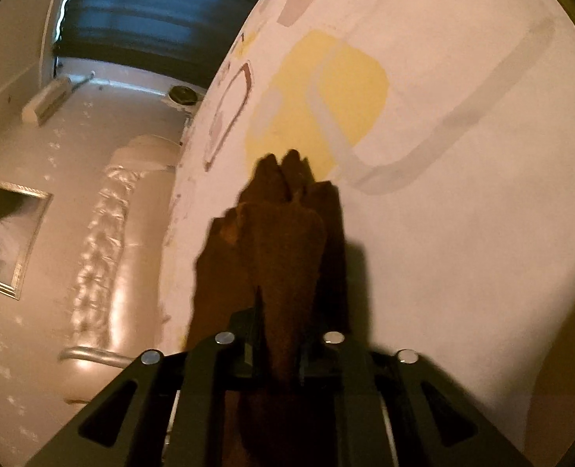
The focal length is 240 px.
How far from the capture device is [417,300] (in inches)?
2.94

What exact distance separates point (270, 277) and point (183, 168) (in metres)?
1.119

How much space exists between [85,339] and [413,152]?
1365mm

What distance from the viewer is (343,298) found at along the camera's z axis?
105 millimetres

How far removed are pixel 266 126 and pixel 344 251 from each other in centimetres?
17.8

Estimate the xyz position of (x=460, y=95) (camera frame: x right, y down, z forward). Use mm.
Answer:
(68, -53, 64)

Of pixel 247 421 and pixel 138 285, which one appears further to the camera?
pixel 138 285

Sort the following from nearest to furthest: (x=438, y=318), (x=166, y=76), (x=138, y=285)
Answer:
(x=438, y=318) < (x=138, y=285) < (x=166, y=76)

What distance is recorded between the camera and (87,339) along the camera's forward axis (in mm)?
784

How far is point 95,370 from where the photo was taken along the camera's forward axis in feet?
2.303

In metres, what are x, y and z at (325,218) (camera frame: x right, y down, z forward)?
(0.019, -0.007, 0.121)

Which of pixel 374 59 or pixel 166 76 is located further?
pixel 166 76

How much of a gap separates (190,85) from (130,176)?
1.559 m

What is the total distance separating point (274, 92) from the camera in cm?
23.3

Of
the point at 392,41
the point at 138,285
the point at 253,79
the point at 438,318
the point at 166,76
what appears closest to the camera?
the point at 438,318

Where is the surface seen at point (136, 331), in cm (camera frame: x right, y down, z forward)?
(-70.4, 46.6, 90.2)

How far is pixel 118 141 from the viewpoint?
1.607m

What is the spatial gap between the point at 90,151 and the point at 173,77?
1357mm

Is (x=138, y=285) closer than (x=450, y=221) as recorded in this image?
No

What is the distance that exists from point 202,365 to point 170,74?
10.025 ft

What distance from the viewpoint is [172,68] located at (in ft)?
6.657

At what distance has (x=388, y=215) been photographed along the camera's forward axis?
0.093 m

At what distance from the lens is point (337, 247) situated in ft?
0.374
